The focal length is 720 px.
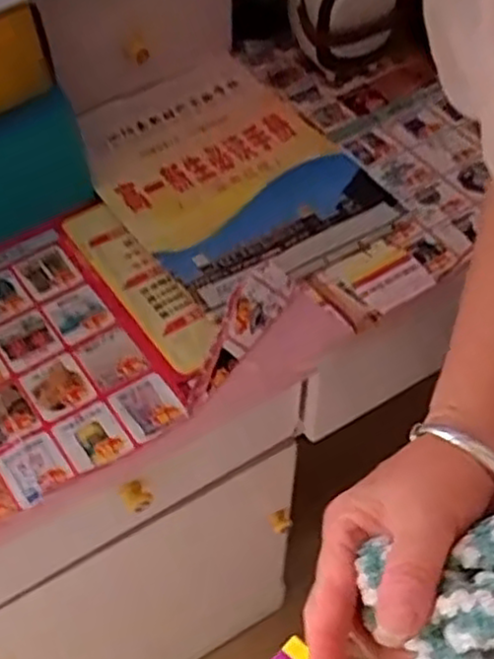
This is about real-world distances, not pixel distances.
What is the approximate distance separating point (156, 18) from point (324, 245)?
11.31 inches

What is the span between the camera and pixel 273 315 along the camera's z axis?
561mm

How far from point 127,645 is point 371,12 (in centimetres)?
86.1

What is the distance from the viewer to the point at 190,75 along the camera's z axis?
2.518 feet

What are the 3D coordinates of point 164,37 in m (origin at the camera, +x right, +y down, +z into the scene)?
(-0.080, -0.268, 0.740)

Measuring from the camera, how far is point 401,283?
0.59 meters

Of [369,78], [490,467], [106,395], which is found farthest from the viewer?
[369,78]

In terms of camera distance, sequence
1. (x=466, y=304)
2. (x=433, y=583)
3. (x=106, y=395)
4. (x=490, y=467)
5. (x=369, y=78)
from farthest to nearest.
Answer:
(x=369, y=78) > (x=106, y=395) > (x=466, y=304) > (x=490, y=467) > (x=433, y=583)

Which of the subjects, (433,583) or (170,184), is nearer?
(433,583)

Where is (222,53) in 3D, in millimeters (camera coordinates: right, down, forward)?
(-26, -264, 771)

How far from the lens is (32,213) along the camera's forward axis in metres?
0.64

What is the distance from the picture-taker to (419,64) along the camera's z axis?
2.533 feet

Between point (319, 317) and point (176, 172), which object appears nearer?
point (319, 317)

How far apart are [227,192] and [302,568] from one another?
28.24 inches

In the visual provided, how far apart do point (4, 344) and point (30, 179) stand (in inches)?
5.63

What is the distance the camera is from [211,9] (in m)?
0.75

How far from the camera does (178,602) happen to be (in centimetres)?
106.0

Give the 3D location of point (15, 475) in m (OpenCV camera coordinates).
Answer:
(-0.162, 0.102, 0.483)

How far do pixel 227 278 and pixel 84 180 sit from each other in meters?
0.17

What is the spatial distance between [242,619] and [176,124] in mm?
766

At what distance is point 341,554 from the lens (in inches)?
11.51

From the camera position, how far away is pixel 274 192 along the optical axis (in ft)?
2.13

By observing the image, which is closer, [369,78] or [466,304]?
[466,304]
